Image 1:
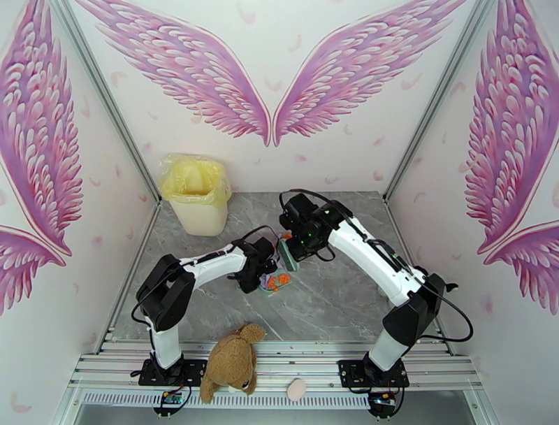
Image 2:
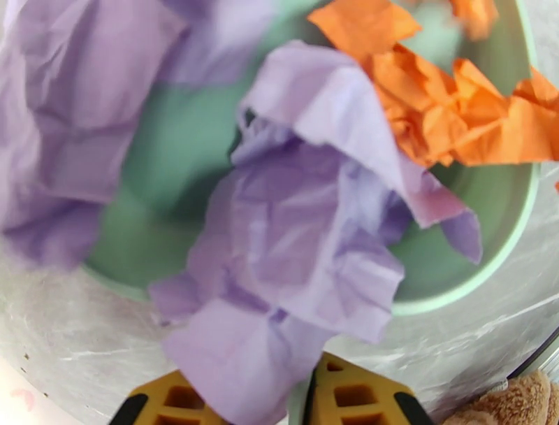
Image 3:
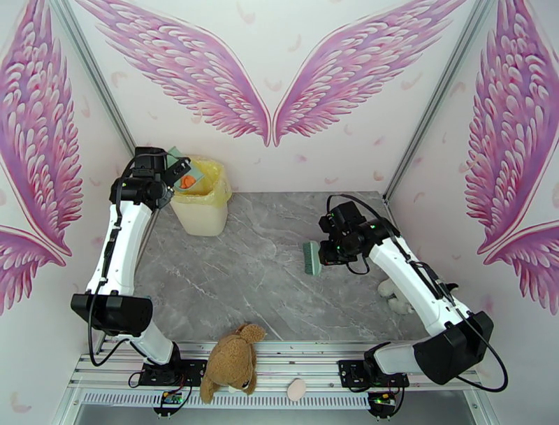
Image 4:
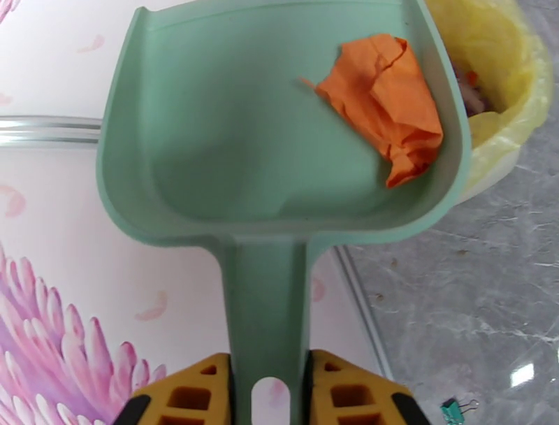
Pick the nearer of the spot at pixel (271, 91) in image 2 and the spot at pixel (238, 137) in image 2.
The spot at pixel (271, 91) in image 2 is nearer the lens.
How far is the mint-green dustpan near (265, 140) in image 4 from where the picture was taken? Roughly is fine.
It's about 116 millimetres away.
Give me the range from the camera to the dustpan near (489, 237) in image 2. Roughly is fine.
It's roughly 59 millimetres from the lens.
